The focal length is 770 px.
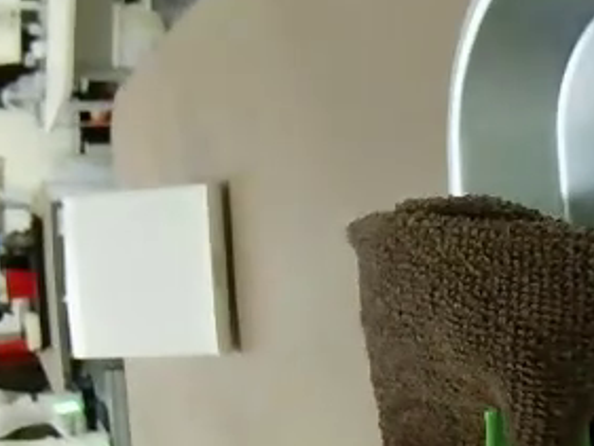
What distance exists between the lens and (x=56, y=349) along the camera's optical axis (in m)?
1.954

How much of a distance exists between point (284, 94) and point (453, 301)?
0.257 metres

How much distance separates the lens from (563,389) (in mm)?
116

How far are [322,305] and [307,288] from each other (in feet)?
0.061

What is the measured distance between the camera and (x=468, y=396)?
0.435 feet

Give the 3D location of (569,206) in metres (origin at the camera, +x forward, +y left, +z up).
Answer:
(0.192, -0.071, 0.005)

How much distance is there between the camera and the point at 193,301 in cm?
46.1

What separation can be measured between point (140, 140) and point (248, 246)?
1.086 ft

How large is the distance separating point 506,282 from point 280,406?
11.47 inches

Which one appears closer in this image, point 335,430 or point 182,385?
point 335,430

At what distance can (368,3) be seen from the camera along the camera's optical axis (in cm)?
29.2

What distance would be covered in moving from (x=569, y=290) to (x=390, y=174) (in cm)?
16.4

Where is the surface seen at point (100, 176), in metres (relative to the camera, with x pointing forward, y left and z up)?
(5.336, 1.393, 0.327)

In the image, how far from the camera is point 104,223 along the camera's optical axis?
47.5cm

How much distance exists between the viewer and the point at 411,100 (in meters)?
0.266

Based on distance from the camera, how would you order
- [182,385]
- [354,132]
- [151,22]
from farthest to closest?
1. [151,22]
2. [182,385]
3. [354,132]

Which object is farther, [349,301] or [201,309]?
[201,309]

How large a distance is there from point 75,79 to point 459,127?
1430mm

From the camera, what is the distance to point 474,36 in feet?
0.610

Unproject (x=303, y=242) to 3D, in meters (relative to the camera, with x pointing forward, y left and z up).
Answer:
(0.360, -0.003, -0.009)

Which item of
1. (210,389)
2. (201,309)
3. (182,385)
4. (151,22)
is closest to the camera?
(201,309)

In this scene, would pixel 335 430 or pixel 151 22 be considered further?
pixel 151 22

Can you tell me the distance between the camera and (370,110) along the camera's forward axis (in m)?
0.295
